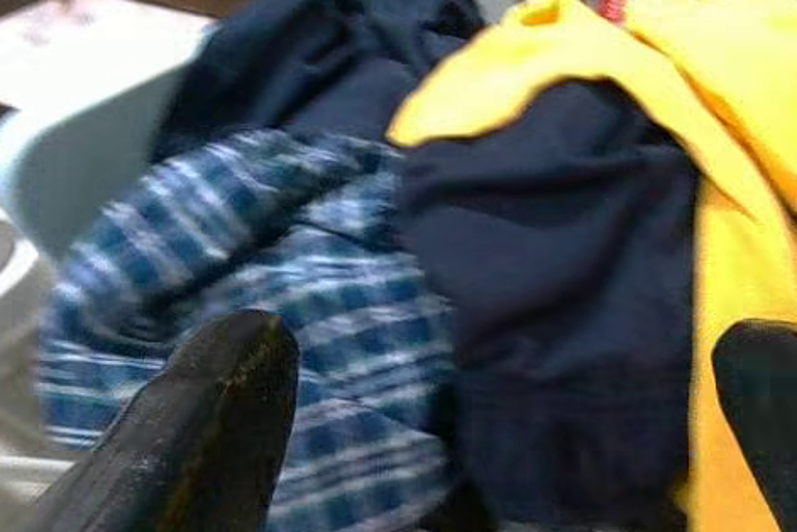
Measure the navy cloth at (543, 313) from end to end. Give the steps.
Real size ≈ 14.5 cm
Edges: (536, 522), (552, 88)
Size in pixels = sqrt((552 - 536)^2 + (522 - 88)^2) = 434 px
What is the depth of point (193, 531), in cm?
6.6
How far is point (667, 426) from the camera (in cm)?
20.7
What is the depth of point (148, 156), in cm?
34.1
